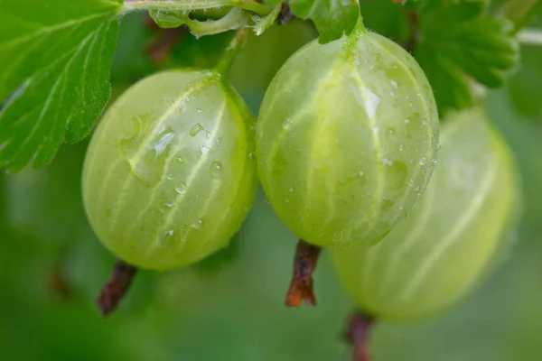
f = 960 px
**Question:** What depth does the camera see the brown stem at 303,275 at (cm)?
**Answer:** about 9.2 centimetres

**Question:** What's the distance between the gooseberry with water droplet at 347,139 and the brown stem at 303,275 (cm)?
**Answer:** about 1.5 centimetres

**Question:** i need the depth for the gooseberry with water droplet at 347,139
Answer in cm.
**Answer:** about 8.4 centimetres

